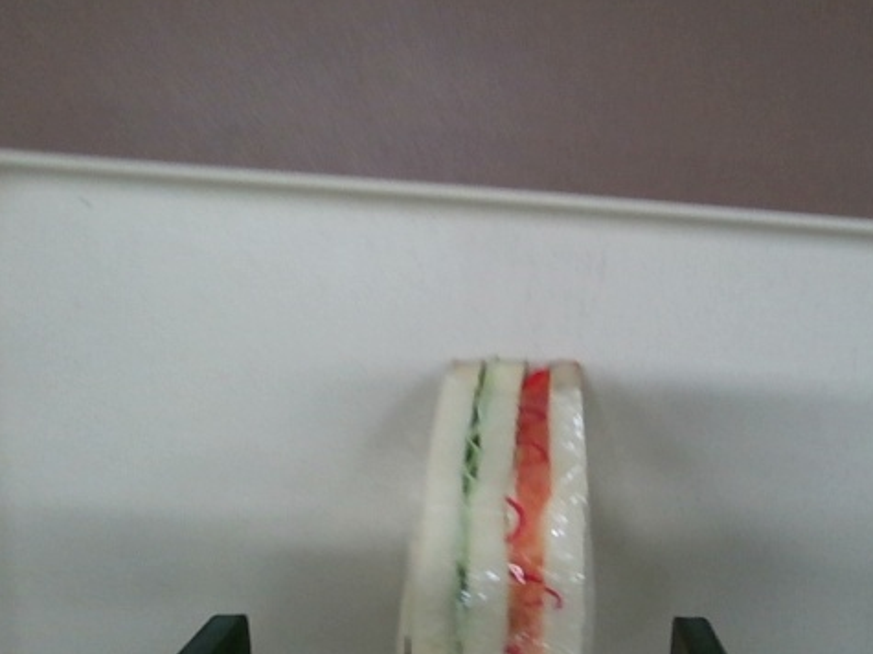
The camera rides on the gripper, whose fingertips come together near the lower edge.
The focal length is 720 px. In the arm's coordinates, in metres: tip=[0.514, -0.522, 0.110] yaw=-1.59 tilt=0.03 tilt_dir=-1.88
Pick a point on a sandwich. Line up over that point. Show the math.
Sandwich: pixel (498, 592)
Where the gripper would land: (471, 579)
Offset right in the image ≈ 0.007 m
Offset up in the image ≈ -0.004 m
Image right, in the arm's axes = (cos(yaw), sin(yaw)) = (cos(-1.59), sin(-1.59)) = (-0.019, -1.000)
Image up, in the arm's axes = (-sin(yaw), cos(yaw)) = (1.000, -0.019)
Move = offset right × image right + offset up × image up = 0.007 × (-0.019, -1.000) + (-0.004) × (1.000, -0.019) = (-0.004, -0.007) m
New position = tip + move = (0.514, -0.522) + (-0.004, -0.007) = (0.510, -0.529) m
Distance to move = √((-0.004)² + (-0.007)²) = 0.008 m
Lined up before the move (within 0.02 m)? 0.008 < 0.02, so yes
